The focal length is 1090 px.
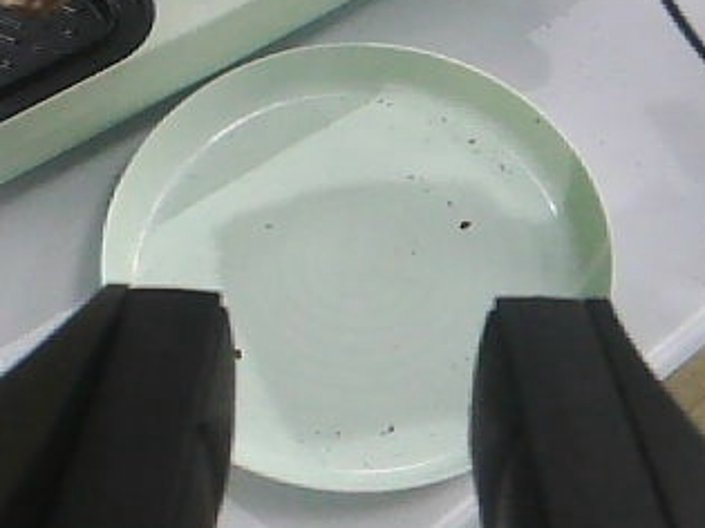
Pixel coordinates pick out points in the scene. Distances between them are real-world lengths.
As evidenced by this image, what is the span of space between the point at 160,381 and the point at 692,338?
0.340 m

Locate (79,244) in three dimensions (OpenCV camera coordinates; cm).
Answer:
(-10.3, -0.7, 41.9)

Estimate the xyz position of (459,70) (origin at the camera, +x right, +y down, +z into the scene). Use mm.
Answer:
(44, -78, 440)

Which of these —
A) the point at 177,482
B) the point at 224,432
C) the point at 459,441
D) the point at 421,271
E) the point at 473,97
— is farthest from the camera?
the point at 473,97

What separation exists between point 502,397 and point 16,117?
1.010 ft

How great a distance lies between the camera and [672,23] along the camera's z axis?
48.2 cm

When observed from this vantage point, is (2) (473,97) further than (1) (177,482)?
Yes

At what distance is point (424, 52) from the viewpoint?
17.40 inches

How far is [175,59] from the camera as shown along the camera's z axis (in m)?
0.406

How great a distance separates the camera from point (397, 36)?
1.558 feet

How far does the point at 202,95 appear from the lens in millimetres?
429

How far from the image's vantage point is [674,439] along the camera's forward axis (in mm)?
92

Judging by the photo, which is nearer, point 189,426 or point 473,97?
point 189,426

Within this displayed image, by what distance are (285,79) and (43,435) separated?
1.209 feet

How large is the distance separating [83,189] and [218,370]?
34.2cm

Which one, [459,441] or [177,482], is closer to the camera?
[177,482]

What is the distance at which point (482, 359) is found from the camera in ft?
0.374

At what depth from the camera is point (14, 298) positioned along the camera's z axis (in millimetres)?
408

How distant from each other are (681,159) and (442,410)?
0.149m

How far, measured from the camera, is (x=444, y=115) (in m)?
0.447

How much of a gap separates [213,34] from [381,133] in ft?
0.264

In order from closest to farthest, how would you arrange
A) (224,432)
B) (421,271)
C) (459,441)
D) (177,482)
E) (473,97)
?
1. (177,482)
2. (224,432)
3. (459,441)
4. (421,271)
5. (473,97)

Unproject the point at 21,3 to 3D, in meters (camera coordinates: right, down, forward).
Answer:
(-0.082, -0.064, 0.267)
